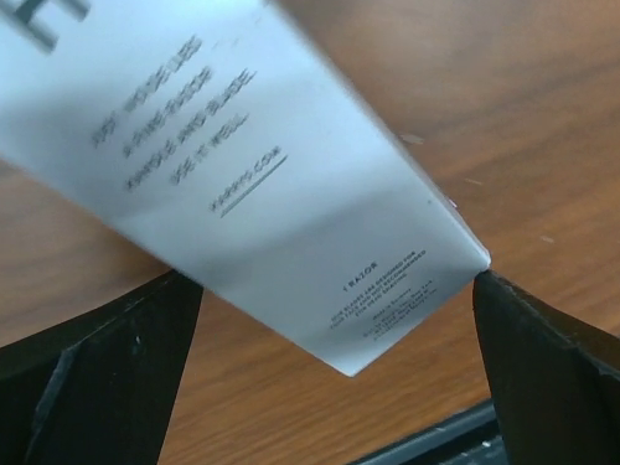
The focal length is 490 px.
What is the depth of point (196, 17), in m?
0.086
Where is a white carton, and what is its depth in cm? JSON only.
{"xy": [134, 71], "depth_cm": 8.7}
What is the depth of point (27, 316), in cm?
14.5
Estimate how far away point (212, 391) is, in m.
0.184
